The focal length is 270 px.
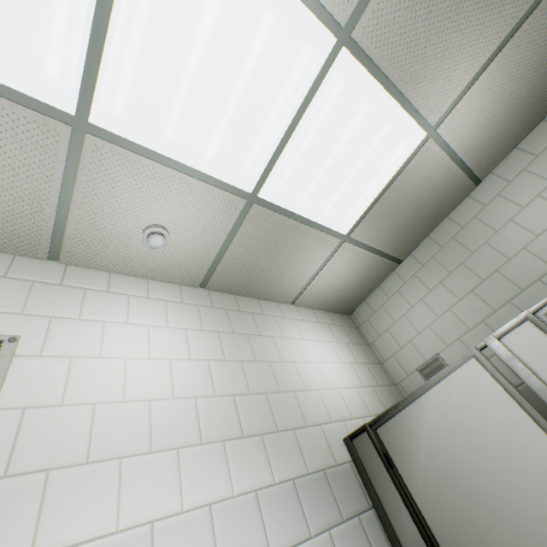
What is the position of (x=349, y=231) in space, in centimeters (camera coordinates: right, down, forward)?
(69, -38, 246)

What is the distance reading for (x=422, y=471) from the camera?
4.68 ft

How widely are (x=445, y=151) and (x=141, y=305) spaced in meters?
2.60

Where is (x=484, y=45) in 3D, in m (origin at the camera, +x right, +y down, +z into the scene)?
(1.32, -1.43, 1.72)

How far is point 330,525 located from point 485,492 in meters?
0.77

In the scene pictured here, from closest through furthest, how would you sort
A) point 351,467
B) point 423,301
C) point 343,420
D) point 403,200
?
point 351,467, point 343,420, point 403,200, point 423,301

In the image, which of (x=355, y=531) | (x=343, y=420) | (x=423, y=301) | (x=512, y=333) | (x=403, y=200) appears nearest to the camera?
(x=512, y=333)

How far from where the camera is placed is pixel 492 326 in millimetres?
2303

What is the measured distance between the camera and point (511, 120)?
2.20m

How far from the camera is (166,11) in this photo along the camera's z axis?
3.84 ft

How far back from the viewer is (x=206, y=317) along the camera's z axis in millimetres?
2098

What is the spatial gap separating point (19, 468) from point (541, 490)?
6.42 ft

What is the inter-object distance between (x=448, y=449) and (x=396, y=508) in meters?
0.51

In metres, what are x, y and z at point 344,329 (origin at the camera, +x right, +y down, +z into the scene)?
(0.81, 0.64, 3.12)

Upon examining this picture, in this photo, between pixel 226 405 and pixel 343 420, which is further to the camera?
pixel 343 420

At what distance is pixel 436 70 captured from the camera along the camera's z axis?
1.72 metres

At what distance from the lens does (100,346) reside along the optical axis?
4.93ft

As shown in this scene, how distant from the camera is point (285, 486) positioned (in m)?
1.47

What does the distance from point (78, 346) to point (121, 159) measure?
1027 millimetres

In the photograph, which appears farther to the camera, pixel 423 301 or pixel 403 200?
pixel 423 301

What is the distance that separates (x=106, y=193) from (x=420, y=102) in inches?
81.8

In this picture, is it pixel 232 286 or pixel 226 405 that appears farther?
pixel 232 286

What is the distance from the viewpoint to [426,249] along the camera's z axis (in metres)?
2.88
